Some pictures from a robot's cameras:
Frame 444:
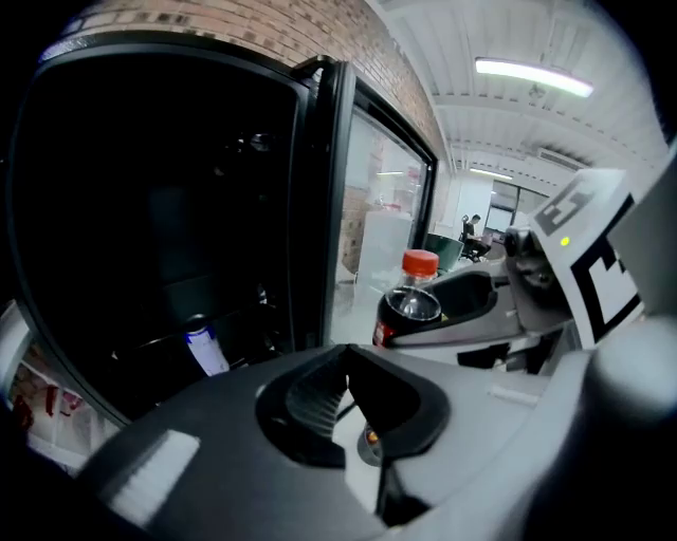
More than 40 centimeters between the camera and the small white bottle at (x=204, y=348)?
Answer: No
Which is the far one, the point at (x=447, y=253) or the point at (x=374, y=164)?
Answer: The point at (x=447, y=253)
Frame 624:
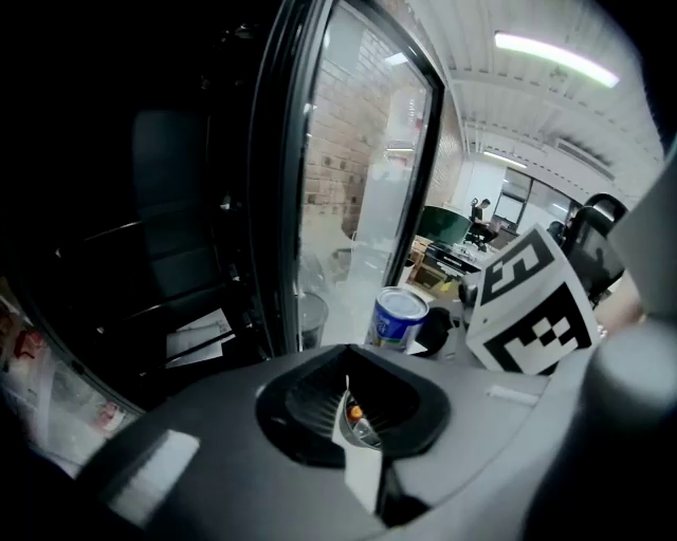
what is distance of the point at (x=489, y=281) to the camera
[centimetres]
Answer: Roughly 8.7 centimeters
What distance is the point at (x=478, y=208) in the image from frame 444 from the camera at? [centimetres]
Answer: Roughly 340.4 centimeters
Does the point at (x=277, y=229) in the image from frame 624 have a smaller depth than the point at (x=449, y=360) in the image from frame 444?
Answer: No
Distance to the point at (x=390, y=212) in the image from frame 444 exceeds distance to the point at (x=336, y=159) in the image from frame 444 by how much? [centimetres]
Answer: Roughly 17.8 centimeters
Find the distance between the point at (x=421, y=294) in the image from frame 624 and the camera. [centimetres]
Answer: Roughly 124.4 centimeters
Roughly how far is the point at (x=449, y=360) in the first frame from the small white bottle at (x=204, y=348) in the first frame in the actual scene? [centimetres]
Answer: Roughly 34.4 centimeters
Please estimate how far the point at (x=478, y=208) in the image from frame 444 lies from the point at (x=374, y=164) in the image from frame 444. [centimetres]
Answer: Roughly 506.0 centimeters
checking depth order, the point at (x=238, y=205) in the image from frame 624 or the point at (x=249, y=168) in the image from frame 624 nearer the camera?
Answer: The point at (x=249, y=168) in the image from frame 624
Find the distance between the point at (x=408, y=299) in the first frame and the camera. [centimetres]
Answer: Roughly 12.4 centimeters
